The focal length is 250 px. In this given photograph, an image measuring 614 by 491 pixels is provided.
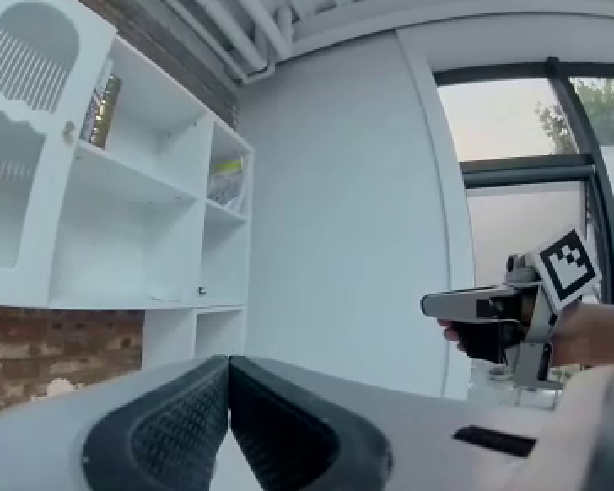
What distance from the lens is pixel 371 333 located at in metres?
1.08

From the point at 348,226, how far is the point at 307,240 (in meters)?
0.20

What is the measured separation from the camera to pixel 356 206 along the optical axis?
119.0 cm

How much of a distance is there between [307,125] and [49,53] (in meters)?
1.24

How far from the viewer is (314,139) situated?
1.31 metres

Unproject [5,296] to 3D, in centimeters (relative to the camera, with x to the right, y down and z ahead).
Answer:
(-43.3, 8.7, 20.4)

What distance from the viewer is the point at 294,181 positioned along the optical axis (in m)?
1.31

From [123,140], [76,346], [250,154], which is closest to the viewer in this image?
[76,346]

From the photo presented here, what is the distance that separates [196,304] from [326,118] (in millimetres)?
1150

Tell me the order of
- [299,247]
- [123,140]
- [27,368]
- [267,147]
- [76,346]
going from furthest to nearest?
[267,147] > [299,247] > [123,140] > [76,346] > [27,368]

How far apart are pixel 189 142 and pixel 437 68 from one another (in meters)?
1.58

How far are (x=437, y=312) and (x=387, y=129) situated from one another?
1.14 m

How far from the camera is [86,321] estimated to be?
0.57 m

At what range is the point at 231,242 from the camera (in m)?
0.96

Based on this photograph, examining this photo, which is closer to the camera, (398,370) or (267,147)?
(398,370)

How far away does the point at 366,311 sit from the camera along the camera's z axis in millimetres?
1105

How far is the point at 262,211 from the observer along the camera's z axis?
52.69 inches

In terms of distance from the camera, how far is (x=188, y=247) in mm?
673

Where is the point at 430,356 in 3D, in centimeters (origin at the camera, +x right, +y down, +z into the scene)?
(51.2, 43.7, 100.2)

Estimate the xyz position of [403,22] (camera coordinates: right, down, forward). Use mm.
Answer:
(649, -1239, 1215)

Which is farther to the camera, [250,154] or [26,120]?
[250,154]

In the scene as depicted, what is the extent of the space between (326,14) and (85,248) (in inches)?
71.32

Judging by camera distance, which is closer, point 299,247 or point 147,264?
point 147,264
